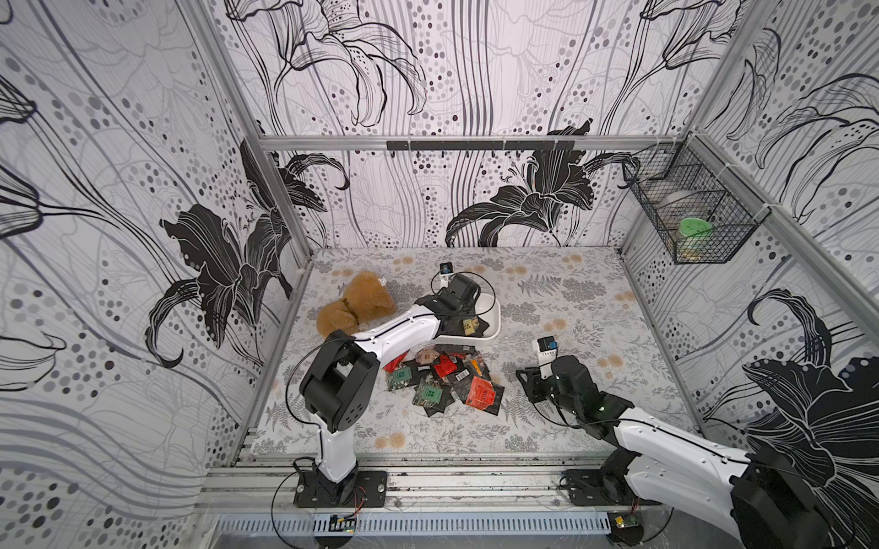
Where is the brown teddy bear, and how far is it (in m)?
(367, 297), 0.969 m
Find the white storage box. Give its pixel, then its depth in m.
(487, 306), 1.077 m
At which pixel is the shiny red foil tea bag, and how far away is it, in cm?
(394, 363), 93.1 cm
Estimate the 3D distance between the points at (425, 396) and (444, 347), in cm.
14.7
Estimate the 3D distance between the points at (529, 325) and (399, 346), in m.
0.569
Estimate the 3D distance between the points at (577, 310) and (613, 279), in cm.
20.0
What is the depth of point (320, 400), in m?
0.497
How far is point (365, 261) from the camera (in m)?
1.212
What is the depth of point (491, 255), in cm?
123.3
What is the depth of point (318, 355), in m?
0.509
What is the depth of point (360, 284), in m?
0.973
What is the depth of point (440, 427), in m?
0.843
